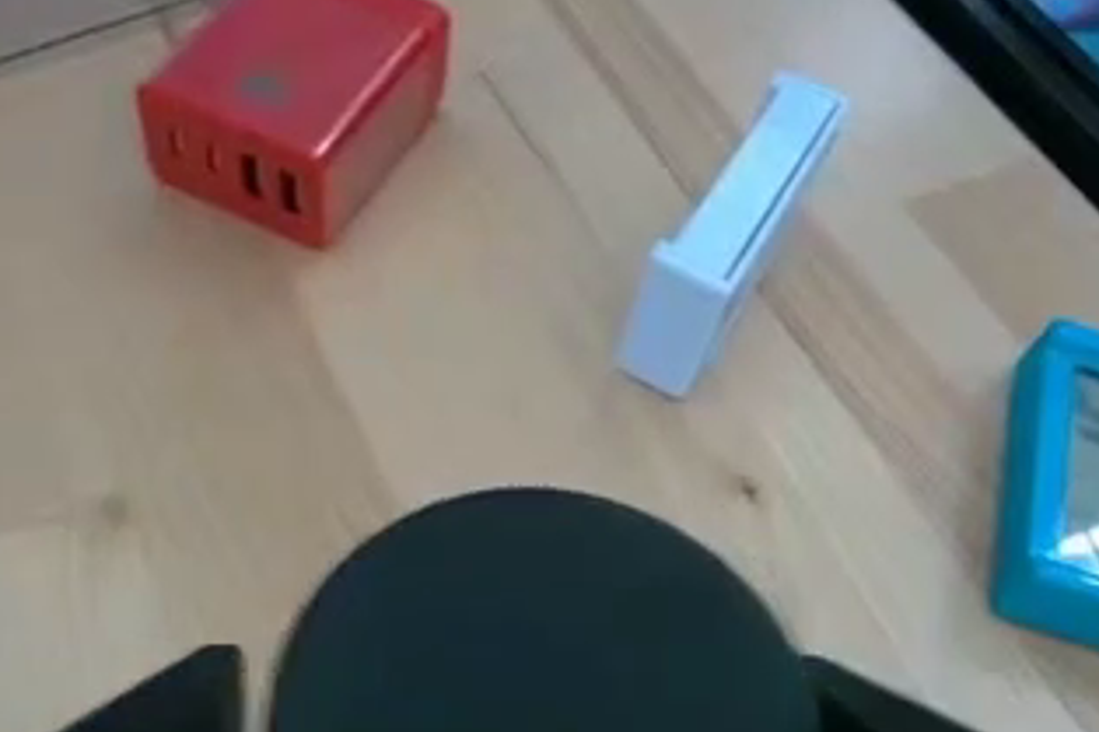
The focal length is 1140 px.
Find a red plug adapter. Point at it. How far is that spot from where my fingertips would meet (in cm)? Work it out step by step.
Where the fingertips would meet: at (504, 700), depth ≈ 11.0 cm
Red plug adapter: at (292, 99), depth ≈ 22.9 cm
Forward = object depth - fingertip depth = 22.9 - 11.0 = 11.9 cm
Right of the fingertips ≈ -3.2 cm
Down from the fingertips ≈ -10.0 cm
Distance = √(forward² + right² + down²) = √(11.9² + (-3.2)² + (-10.0)²) = 15.9 cm
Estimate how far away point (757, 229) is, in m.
0.21
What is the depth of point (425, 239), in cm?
24.9
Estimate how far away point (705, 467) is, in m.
0.22
